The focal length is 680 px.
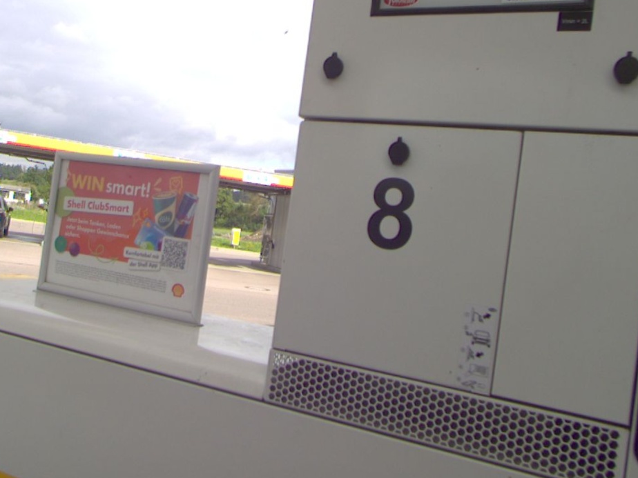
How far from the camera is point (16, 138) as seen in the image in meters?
22.4

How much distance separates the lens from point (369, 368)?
30.5 feet

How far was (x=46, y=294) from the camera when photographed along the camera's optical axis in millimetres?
12404

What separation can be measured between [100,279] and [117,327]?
7.66 meters

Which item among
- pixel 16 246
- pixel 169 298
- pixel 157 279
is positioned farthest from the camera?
pixel 16 246

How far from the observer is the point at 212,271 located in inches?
935

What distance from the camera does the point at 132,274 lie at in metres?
18.4

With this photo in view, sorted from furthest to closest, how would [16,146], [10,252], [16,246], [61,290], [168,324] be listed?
[16,146] > [16,246] > [10,252] > [61,290] > [168,324]

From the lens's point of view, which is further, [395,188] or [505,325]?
[395,188]

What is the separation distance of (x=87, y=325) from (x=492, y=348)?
9.46m

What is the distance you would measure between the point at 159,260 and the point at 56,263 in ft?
21.2

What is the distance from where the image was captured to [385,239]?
1056 inches

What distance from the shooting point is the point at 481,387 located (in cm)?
946

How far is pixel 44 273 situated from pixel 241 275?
9.25 metres

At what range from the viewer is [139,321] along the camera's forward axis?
1110 centimetres

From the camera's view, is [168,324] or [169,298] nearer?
[168,324]

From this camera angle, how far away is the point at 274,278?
81.5 feet

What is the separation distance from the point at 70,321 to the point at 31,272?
24.9ft

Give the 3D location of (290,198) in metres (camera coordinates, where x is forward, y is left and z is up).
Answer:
(28.58, 1.24, 1.63)

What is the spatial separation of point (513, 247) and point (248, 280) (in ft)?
38.3

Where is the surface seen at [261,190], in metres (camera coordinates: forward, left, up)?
(28.80, 2.47, 1.99)

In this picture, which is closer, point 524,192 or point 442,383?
point 442,383

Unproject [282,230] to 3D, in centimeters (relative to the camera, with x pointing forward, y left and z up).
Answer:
(2908, 161, 36)
